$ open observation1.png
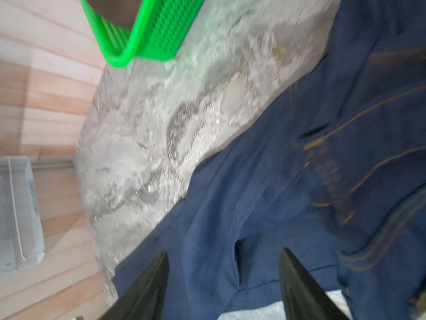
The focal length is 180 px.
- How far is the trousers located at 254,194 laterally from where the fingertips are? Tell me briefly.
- I'd say 3.5 centimeters right.
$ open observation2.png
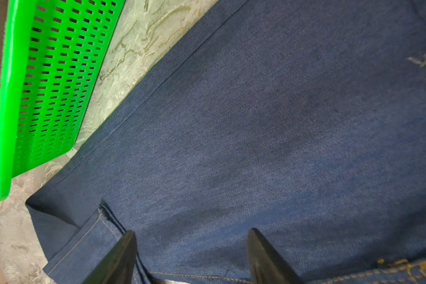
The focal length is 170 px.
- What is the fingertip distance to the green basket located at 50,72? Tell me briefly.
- 17.4 centimeters away.
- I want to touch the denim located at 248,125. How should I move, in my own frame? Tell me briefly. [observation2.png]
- 5.1 centimeters right, 3.4 centimeters up and 7.4 centimeters forward to reach the denim located at 248,125.
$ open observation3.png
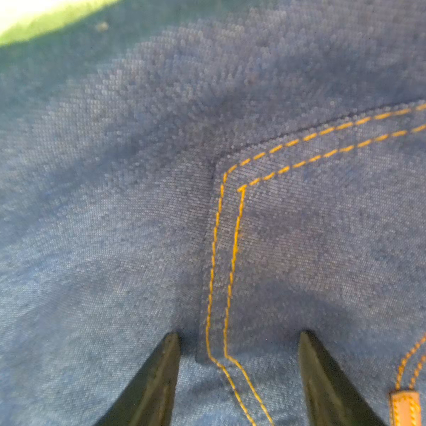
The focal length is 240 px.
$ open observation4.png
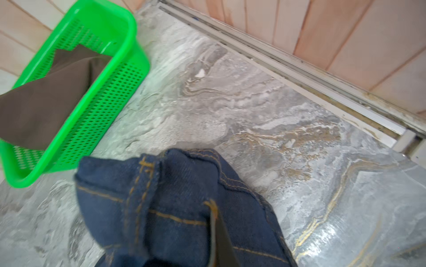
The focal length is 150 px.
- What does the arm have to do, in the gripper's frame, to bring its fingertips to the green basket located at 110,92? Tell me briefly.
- 18.0 centimeters left, 1.7 centimeters up and 23.9 centimeters forward in the hand's frame.
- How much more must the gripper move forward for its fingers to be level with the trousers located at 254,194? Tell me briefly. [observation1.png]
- 8.4 centimeters or so.
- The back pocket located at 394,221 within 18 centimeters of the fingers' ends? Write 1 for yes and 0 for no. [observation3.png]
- 1
